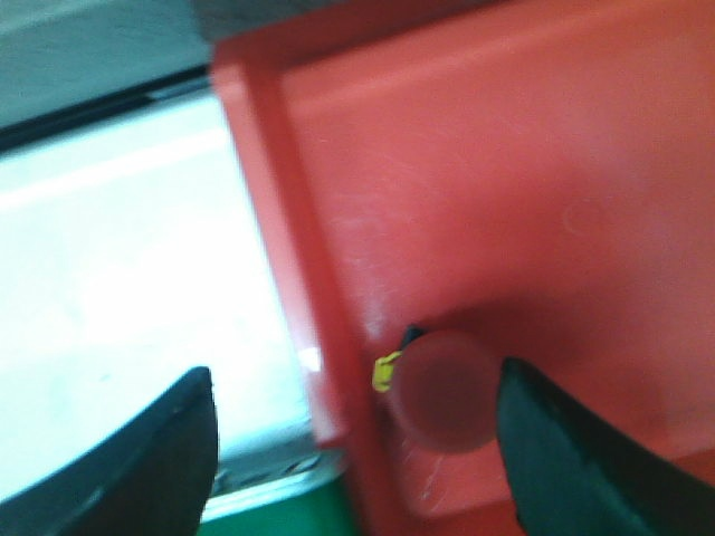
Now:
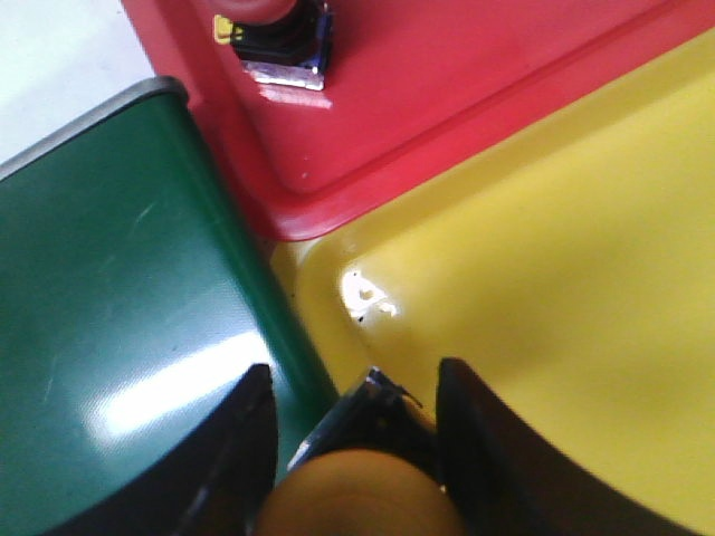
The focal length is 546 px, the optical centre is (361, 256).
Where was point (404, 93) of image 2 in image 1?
hidden
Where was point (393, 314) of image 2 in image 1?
out of view
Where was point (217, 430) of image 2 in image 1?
on the gripper
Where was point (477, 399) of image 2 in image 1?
on the gripper
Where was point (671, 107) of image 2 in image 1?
out of view
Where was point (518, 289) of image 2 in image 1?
out of view
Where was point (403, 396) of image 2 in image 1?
moved
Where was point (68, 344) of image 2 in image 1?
out of view
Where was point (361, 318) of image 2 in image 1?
out of view
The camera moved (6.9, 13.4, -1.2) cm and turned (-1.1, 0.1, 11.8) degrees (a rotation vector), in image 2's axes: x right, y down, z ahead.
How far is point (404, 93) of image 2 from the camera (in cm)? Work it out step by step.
Match in image 1: hidden, so can't triangulate
Depth ≈ 23.7 cm
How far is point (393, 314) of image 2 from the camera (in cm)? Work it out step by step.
Match in image 1: out of view, so can't triangulate
Depth ≈ 23.4 cm
